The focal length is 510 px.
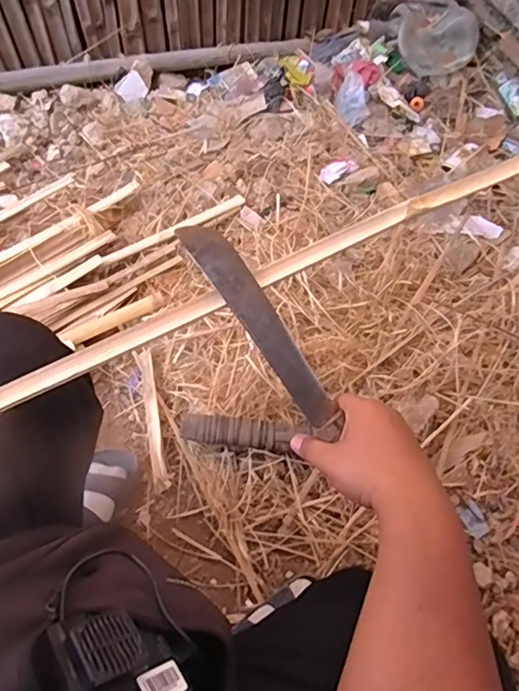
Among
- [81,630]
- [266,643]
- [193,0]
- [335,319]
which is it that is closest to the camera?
[81,630]

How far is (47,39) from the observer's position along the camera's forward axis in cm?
115.9

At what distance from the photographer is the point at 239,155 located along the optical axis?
1.165 meters

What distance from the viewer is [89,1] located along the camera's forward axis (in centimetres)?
112.1

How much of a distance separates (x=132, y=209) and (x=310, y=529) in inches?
28.52

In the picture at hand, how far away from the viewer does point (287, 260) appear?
482mm

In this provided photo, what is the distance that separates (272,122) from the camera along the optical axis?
4.063ft

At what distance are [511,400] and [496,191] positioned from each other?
21.37 inches

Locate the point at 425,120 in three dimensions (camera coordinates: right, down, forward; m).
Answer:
(0.413, -0.562, 1.260)

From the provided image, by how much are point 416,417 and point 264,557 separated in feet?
1.079

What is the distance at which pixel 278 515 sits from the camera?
81.0 cm

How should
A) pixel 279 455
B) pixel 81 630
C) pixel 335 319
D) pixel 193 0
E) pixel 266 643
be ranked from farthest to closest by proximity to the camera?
pixel 193 0, pixel 335 319, pixel 279 455, pixel 266 643, pixel 81 630

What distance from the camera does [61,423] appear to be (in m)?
0.504

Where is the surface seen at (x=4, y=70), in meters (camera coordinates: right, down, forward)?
(-0.582, -0.631, 1.164)

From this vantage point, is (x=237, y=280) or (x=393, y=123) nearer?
(x=237, y=280)

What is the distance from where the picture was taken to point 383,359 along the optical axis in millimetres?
895

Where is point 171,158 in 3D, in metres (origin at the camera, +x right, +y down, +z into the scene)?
(-0.199, -0.424, 1.153)

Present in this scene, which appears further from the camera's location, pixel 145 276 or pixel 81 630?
pixel 145 276

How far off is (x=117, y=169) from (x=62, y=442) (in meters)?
0.798

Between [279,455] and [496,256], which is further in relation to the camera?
[496,256]

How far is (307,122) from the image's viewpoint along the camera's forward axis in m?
1.232

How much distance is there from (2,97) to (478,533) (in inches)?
51.07

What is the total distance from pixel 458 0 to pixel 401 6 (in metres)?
0.164
